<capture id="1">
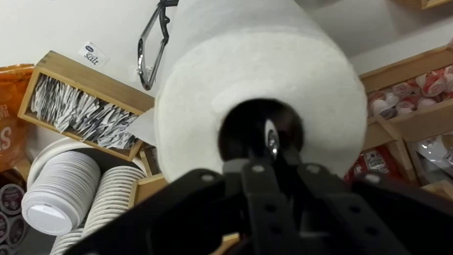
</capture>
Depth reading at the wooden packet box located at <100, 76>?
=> roughly 52.0 cm
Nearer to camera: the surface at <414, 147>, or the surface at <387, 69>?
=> the surface at <414, 147>
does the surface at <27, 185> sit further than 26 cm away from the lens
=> yes
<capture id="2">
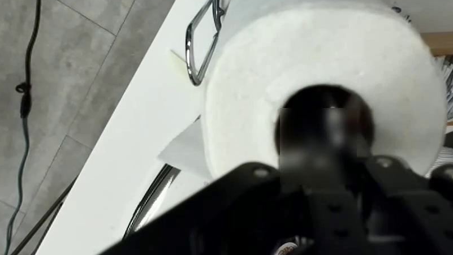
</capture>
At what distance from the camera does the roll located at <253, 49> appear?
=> roughly 15.8 cm
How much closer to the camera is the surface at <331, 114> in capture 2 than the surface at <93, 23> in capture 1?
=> 32.4 cm
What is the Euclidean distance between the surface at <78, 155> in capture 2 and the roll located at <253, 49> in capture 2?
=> roughly 161.4 cm
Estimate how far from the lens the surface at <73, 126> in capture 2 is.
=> roughly 160.1 cm
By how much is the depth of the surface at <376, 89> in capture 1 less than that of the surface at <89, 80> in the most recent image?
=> 94.6 cm
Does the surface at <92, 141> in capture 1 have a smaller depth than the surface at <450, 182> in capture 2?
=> no
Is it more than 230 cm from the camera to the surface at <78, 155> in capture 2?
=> no
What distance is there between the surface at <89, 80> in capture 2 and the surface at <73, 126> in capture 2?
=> roughly 20.8 cm
